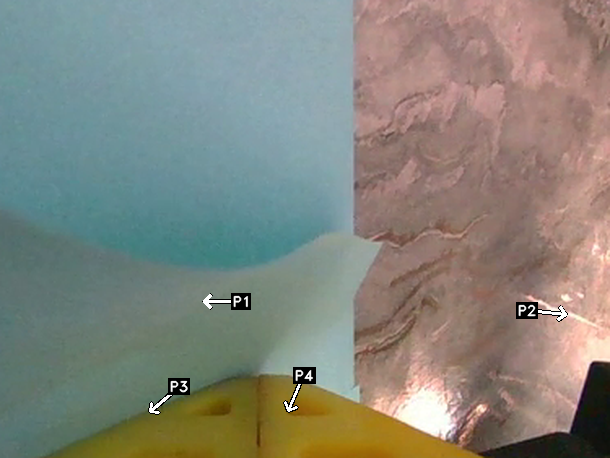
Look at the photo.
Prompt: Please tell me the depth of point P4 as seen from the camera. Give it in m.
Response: 0.082

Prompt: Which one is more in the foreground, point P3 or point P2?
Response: point P3

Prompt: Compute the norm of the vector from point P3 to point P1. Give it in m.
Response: 0.015

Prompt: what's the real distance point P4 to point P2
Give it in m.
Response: 0.152

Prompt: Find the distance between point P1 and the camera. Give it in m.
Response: 0.080

